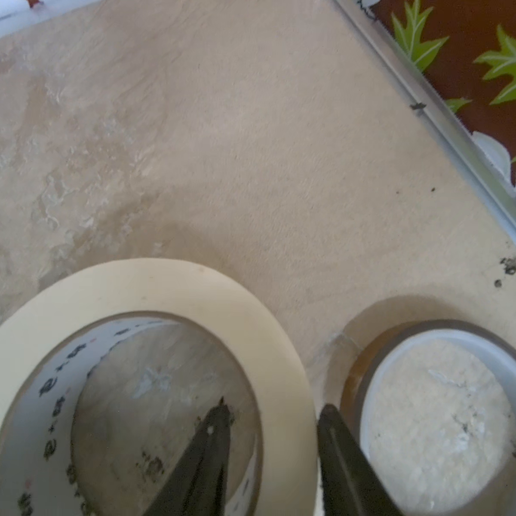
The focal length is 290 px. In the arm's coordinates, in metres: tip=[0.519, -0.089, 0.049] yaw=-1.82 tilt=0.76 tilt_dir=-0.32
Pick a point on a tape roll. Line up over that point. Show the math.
Tape roll: at (1, 468)
Spot straight below the gripper: (271, 422)
Gap right in the image ≈ -0.082 m
Gap up in the image ≈ -0.012 m
Image right, in the arm's axes = (cos(yaw), sin(yaw)) = (cos(-1.82), sin(-1.82)) = (-0.247, -0.969)
Image up, in the arm's axes = (-sin(yaw), cos(yaw)) = (0.969, -0.247)
Move = gap right · image right + gap up · image up = -0.082 · (-0.247, -0.969) + (-0.012) · (0.969, -0.247) = (0.009, 0.082) m
Goal = tip + move = (0.519, -0.089) + (0.009, 0.082) = (0.528, -0.007) m
Length of the move = √(0.009² + 0.082²) = 0.082 m
Lined up before moving (within 0.02 m)? 0.082 ≥ 0.02, so no
